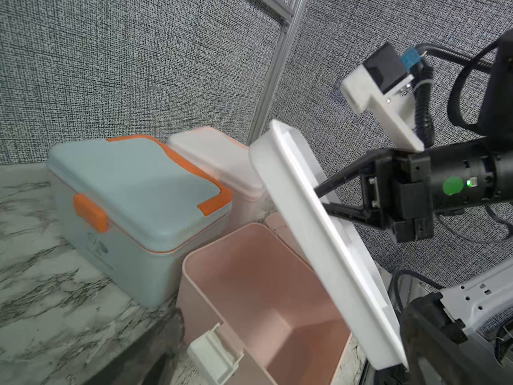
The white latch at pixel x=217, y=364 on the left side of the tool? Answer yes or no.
yes
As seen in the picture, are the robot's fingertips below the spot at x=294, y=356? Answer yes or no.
no
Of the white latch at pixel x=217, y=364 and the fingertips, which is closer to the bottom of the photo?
the white latch at pixel x=217, y=364
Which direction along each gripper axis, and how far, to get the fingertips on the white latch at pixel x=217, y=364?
left: 6.7 cm / down: 13.8 cm / forward: 5.3 cm
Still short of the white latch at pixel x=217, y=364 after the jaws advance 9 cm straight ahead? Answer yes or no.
no
